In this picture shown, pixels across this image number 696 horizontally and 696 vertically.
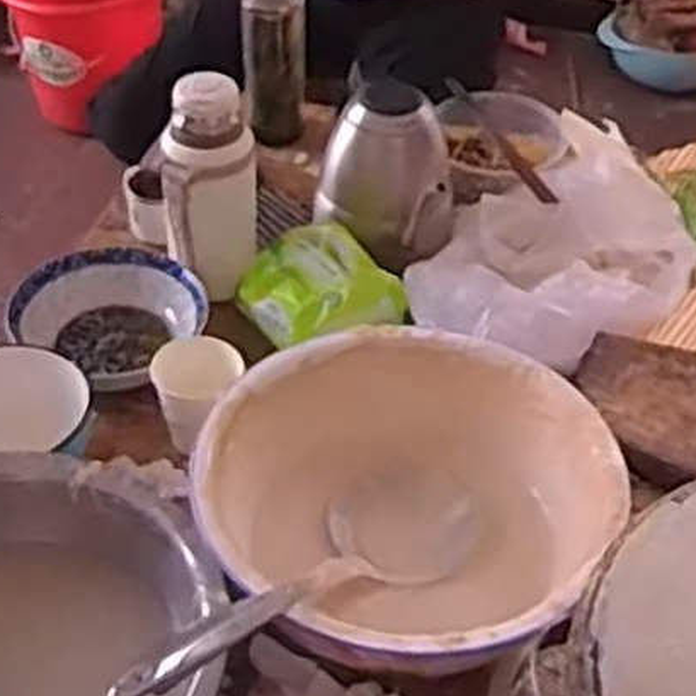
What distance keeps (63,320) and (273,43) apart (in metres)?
0.36

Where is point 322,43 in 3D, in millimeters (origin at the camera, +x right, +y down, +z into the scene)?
(-34, -389, 1478)

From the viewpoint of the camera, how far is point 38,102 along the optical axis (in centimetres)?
191.8

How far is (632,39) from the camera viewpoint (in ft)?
6.51

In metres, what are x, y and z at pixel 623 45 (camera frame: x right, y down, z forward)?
(0.468, -0.515, 2.006)

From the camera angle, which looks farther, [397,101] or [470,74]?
[470,74]

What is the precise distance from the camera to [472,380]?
2.757ft

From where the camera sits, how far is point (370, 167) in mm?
1019

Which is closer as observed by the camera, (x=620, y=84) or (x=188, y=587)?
(x=188, y=587)

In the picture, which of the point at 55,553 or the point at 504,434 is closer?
the point at 55,553

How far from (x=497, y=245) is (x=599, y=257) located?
0.09 metres

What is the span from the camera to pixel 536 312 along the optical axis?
901 mm

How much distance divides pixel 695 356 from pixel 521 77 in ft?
4.10

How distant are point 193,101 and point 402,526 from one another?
0.38m

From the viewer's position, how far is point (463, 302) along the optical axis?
3.008 feet

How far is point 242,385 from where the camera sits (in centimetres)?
80.9

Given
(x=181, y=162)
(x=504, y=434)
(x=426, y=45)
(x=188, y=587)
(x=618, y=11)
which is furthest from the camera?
(x=618, y=11)

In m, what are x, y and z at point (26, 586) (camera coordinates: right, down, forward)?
(-0.215, 0.159, 0.740)

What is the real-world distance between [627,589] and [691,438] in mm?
272

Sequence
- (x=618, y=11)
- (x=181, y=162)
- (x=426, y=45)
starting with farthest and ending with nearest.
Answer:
(x=618, y=11) > (x=426, y=45) > (x=181, y=162)

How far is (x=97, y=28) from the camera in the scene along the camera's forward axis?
1888 mm

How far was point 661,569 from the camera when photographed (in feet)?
2.12

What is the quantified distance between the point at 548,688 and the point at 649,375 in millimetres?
371
